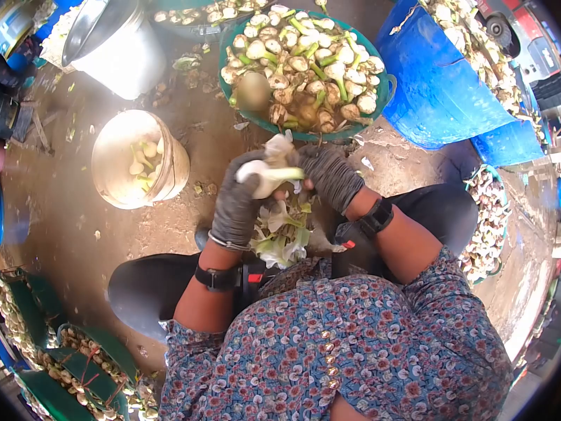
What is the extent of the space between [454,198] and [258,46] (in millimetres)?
602

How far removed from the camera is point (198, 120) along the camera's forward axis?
0.683 metres

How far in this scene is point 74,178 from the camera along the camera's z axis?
637 millimetres

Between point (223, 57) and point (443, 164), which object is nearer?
point (223, 57)

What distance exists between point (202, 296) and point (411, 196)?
1.452 ft

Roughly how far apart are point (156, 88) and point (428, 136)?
3.550 ft

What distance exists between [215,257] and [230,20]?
0.731 metres

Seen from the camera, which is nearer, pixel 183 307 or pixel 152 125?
pixel 183 307

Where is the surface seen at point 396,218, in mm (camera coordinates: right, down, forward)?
(178, 15, 294)

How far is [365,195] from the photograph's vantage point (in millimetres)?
295

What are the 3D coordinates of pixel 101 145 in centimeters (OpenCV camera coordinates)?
(-50.5, -17.8, 43.1)

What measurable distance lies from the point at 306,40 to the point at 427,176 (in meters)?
0.723

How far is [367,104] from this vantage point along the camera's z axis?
0.524 meters

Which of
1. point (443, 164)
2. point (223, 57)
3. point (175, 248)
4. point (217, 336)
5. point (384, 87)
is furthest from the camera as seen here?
point (443, 164)

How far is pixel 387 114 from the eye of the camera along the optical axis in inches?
27.79

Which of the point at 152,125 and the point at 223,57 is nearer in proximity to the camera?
the point at 223,57

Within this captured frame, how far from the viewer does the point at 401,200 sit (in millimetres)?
417

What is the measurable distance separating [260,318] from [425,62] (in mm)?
704

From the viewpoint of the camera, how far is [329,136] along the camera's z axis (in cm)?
54.4

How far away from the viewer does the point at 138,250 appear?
68.3 centimetres

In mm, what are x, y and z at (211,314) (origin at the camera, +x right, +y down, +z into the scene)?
(-101, 159, 286)

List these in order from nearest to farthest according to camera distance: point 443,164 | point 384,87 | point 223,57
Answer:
point 223,57 < point 384,87 < point 443,164

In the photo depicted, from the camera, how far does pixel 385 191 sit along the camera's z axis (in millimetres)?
751
